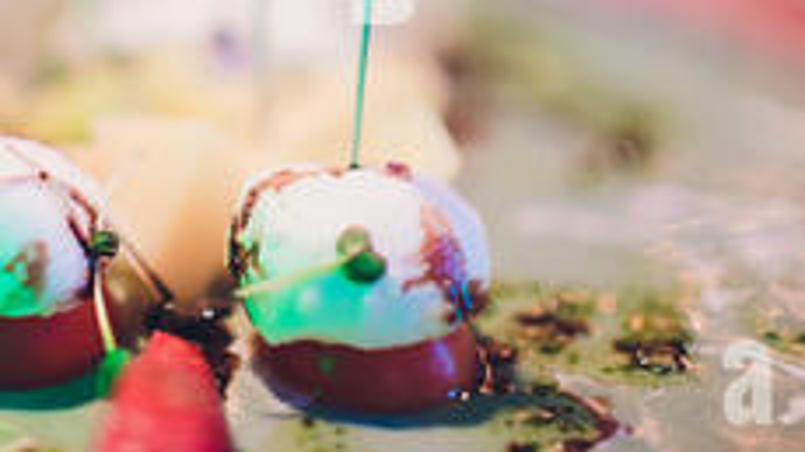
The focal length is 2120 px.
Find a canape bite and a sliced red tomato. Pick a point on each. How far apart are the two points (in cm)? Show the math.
Canape bite: pixel (362, 285), depth ≈ 24.6 cm
Sliced red tomato: pixel (376, 373), depth ≈ 24.9 cm
Gap across the image ≈ 1.1 cm
Depth gap = 24.9 - 24.6 = 0.3 cm
Distance = √(gap across the image² + depth gap²) = √(1.1² + 0.3²) = 1.1 cm
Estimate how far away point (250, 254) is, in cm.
25.5
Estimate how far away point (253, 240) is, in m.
0.256
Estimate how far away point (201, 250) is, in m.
0.284
